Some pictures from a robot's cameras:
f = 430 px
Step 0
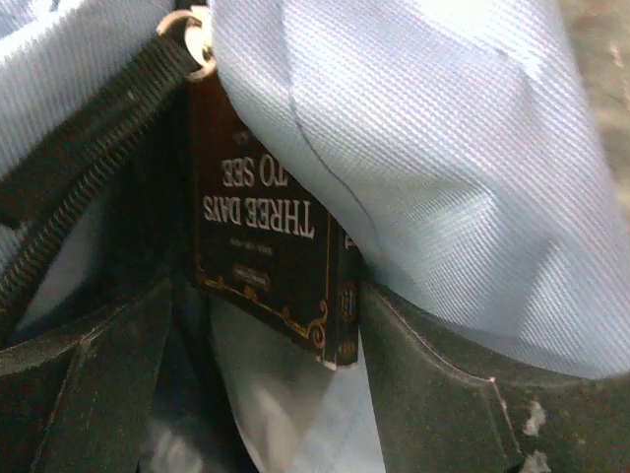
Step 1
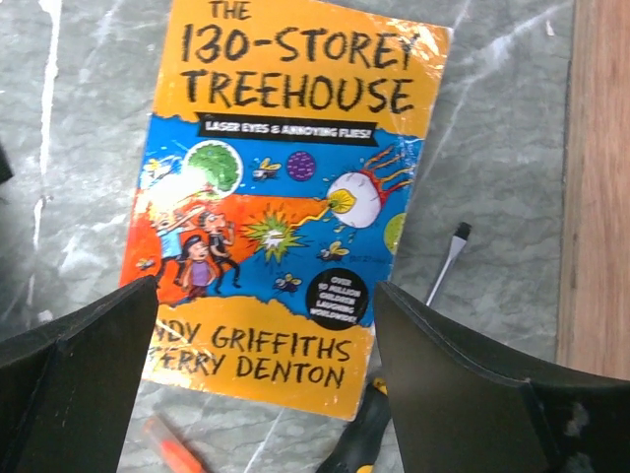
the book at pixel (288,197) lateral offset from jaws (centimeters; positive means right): 1.0
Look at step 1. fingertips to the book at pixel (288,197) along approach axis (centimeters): 6.6
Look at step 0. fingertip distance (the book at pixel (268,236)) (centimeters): 2.2
